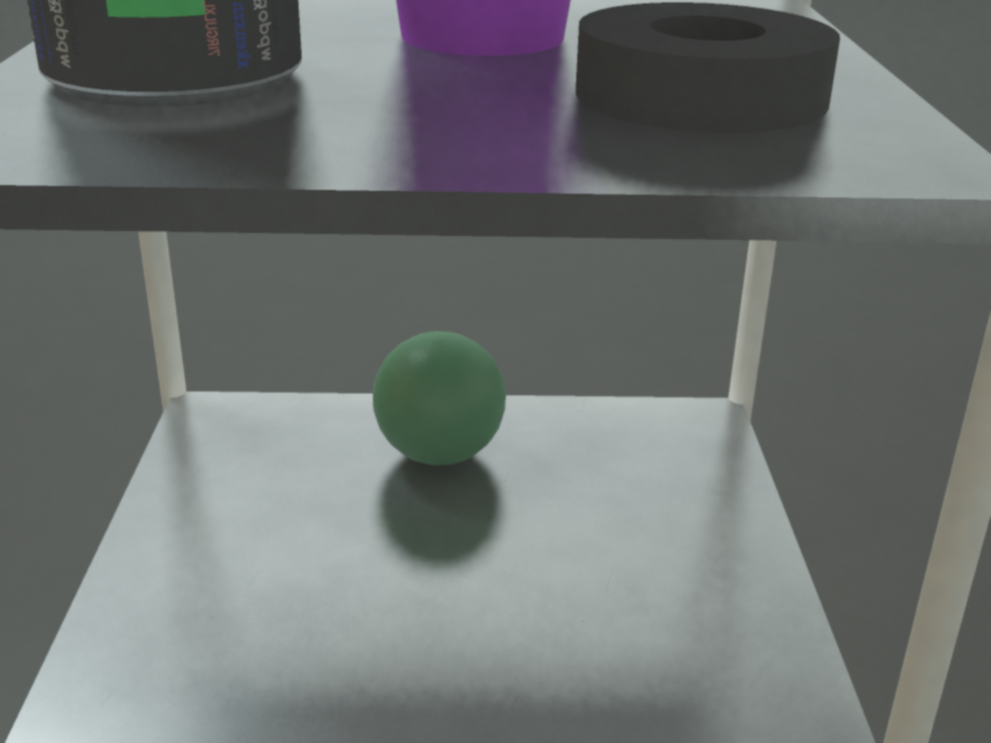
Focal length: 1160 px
Q: Could you tell me the width of the ball @ <438, 398> in metres? Use a full sentence.
A: The ball @ <438, 398> measures 0.055 m across.
Q: What's the straight distance from the ball @ <438, 398> over to the roll of tape @ <705, 72> in metres? Reply in plain English.
A: Straight-line distance, the ball @ <438, 398> to the roll of tape @ <705, 72>: 0.207 m.
Q: which is nearer, the roll of tape @ <705, 72> or the ball @ <438, 398>
Use a full sentence.
A: Measured from the camera, the closer of the roll of tape @ <705, 72> and the ball @ <438, 398> is the roll of tape.
